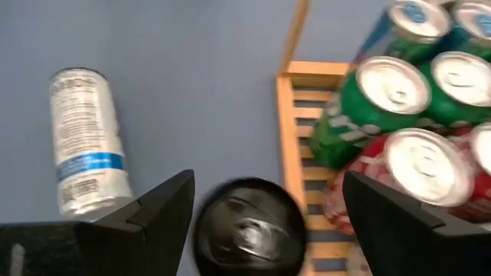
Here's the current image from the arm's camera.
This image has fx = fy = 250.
Which direction and how far sideways to align the fingertips with the silver can at (428, 168)? Tell me briefly.

It's 4 in right.

find the forward offset of the silver can at (428, 168) from the fingertips along the tool axis
Tell me briefly.

Roughly 2 in.

